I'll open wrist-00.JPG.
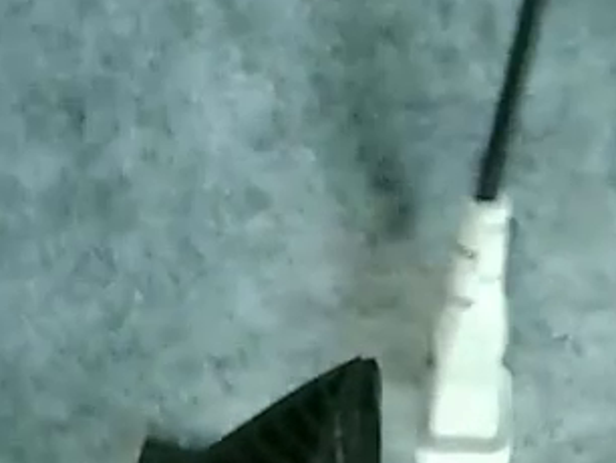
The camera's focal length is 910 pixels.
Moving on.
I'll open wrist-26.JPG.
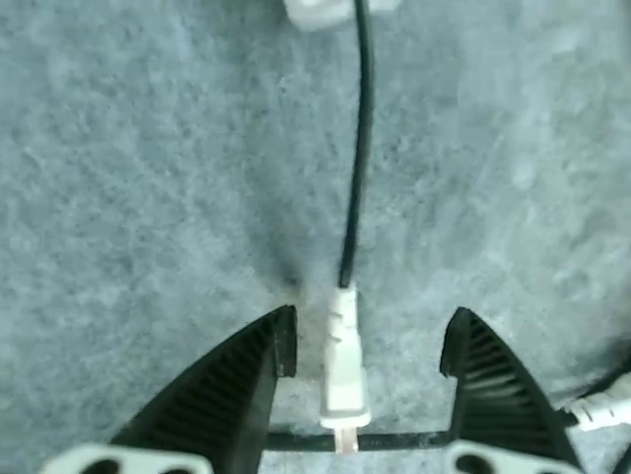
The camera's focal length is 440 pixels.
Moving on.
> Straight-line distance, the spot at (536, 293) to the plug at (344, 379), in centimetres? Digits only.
7.2
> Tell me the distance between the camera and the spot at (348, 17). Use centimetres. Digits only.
11.4
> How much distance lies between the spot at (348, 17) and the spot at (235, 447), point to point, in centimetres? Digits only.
10.2
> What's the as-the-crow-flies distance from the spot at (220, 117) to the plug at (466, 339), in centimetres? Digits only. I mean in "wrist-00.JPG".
4.7
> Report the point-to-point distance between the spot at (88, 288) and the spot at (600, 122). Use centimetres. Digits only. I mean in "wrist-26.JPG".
15.7
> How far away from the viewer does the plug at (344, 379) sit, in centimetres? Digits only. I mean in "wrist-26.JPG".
12.3
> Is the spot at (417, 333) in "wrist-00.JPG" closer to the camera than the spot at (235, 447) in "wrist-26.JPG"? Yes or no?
No
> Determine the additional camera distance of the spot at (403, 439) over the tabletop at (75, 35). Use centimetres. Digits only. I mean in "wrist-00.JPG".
2.2
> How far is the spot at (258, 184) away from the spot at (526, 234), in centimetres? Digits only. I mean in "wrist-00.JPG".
4.1
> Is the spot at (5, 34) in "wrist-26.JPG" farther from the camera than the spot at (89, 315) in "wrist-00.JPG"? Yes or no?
No
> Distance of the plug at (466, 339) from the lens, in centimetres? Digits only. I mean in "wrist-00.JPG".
12.7
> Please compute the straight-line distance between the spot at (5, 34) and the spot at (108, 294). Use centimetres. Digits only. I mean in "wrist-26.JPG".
6.5
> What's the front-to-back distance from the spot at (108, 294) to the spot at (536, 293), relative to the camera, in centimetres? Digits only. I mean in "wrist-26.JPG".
2.9
